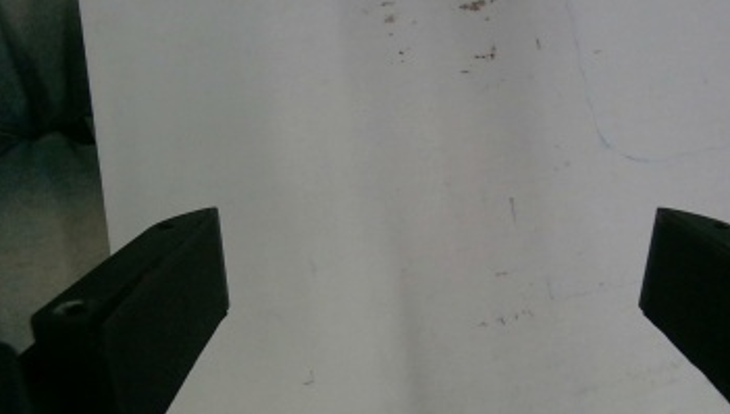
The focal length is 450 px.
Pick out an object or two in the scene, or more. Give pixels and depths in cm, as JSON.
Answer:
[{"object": "bare board", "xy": [421, 209], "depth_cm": 27.3}]

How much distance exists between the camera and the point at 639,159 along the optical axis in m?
0.28

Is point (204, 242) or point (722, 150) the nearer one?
point (204, 242)

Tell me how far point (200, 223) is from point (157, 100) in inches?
8.69

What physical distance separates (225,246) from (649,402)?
10.71 inches

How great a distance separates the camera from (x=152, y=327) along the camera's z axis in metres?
0.07

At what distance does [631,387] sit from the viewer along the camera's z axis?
266mm

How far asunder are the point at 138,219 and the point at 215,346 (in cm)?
8.7

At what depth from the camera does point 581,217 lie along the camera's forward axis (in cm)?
27.3

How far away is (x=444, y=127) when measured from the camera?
0.28m

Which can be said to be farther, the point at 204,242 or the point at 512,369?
the point at 512,369

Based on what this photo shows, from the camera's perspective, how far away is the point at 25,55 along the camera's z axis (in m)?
0.42

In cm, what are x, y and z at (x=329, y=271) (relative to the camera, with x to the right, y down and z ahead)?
(-2.1, 3.8, 27.1)

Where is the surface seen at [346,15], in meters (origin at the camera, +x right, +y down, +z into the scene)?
(-0.011, -0.120, 0.281)

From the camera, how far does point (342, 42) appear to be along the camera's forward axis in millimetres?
279

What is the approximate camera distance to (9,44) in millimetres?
412

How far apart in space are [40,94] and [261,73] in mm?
291
